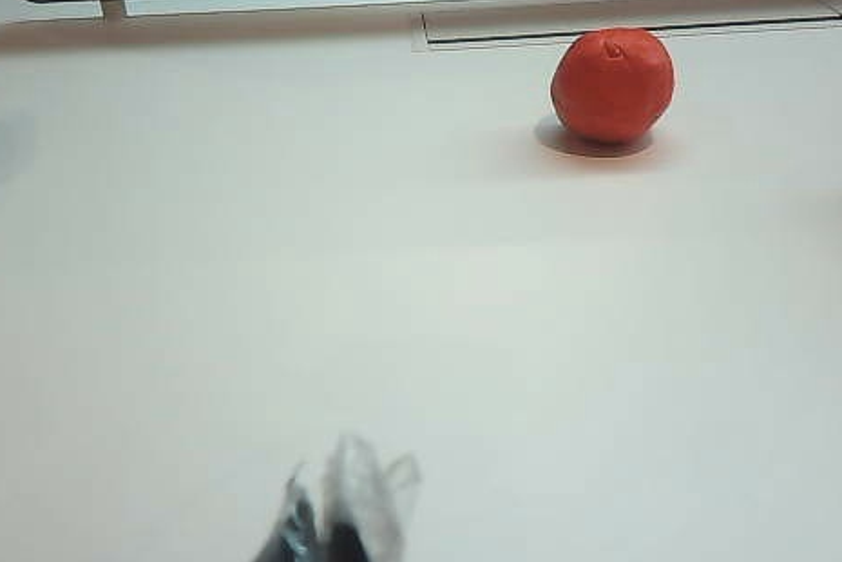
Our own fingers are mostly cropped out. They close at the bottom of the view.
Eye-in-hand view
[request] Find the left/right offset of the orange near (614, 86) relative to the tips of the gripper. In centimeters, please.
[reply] right 13.6 centimeters
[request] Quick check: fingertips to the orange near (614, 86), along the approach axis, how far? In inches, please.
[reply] 16.0 inches
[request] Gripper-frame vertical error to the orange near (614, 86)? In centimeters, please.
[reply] down 9.8 centimeters
